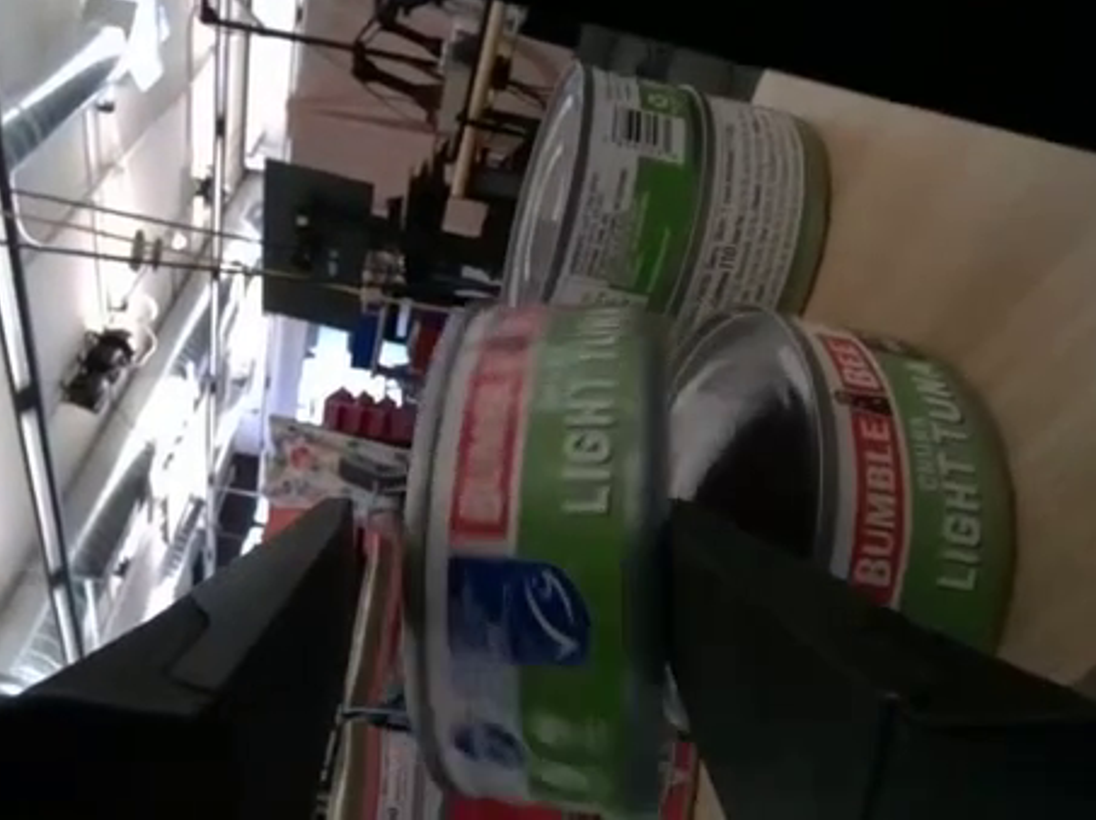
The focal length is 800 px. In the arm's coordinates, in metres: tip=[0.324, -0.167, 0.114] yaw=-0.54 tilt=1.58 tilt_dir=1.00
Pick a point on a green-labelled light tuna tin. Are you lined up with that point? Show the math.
Green-labelled light tuna tin: at (526, 543)
Where the gripper would land if it went straight down: (1043, 604)
Gap right in the image ≈ 0.005 m, after correcting for the viewing angle (in raw pixels, the point is left of the landing spot)
Gap up in the image ≈ -0.014 m, after correcting for the viewing angle (in raw pixels, the point is above the landing spot)
Image right, in the arm's axes = (cos(yaw), sin(yaw)) = (cos(-0.54), sin(-0.54)) = (0.858, -0.514)
Image up, in the arm's axes = (-sin(yaw), cos(yaw)) = (0.514, 0.858)
Move = gap right × image right + gap up × image up = 0.005 × (0.858, -0.514) + (-0.014) × (0.514, 0.858) = (-0.003, -0.015) m
New position = tip + move = (0.324, -0.167) + (-0.003, -0.015) = (0.321, -0.182) m
Distance to move = √((-0.003)² + (-0.015)²) = 0.015 m
Lined up (within 0.02 m)? 0.015 < 0.02, so yes
